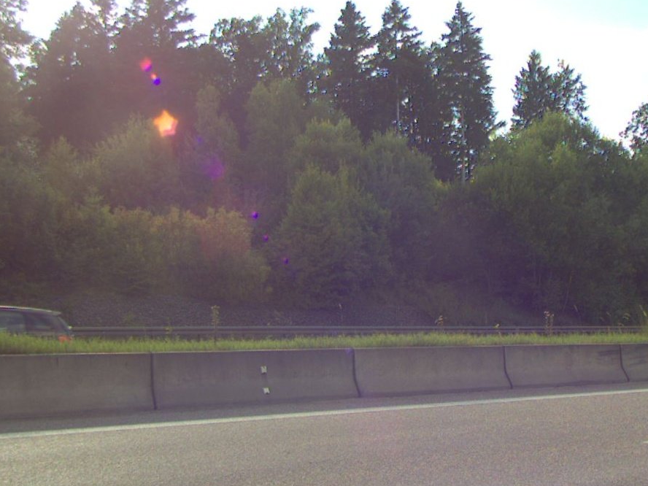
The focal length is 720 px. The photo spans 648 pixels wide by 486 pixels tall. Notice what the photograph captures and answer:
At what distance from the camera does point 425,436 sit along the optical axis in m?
8.01

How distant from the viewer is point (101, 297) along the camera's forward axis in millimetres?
33488

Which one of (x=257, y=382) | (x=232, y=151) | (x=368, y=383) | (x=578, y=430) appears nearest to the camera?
(x=578, y=430)

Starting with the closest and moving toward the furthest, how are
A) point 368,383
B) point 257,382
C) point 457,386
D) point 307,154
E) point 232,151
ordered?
1. point 257,382
2. point 368,383
3. point 457,386
4. point 307,154
5. point 232,151

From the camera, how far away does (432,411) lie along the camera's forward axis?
995cm

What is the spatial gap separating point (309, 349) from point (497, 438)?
443cm

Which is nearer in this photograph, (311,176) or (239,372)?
(239,372)

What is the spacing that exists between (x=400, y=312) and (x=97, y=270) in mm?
17006

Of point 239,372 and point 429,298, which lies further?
point 429,298

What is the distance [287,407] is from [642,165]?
168 ft

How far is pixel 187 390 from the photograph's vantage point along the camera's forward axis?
10.5m

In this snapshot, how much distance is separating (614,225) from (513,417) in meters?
40.4

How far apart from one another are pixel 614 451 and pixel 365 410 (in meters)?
3.56

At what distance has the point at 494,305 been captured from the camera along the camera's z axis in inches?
1720

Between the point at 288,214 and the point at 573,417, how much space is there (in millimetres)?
32544

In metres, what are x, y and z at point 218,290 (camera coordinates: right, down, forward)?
(-5.41, 2.31, 36.63)

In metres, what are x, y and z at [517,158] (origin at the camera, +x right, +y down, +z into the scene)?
(12.46, -5.15, 47.01)

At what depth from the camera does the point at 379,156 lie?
45175mm

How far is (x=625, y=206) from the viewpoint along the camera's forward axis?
169ft

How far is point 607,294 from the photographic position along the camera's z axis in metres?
47.8

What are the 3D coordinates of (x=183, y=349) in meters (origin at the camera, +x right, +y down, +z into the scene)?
(-2.10, 1.54, 10.65)

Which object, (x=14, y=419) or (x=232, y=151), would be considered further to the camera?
(x=232, y=151)

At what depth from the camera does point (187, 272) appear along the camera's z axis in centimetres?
3744
